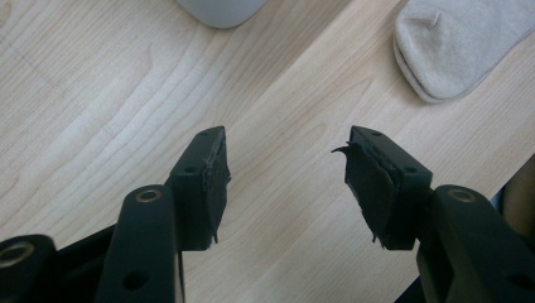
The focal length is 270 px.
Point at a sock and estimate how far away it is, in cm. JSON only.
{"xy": [456, 35], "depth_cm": 19.5}
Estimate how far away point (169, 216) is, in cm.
6.7
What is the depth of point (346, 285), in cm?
19.8
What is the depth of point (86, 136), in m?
0.199
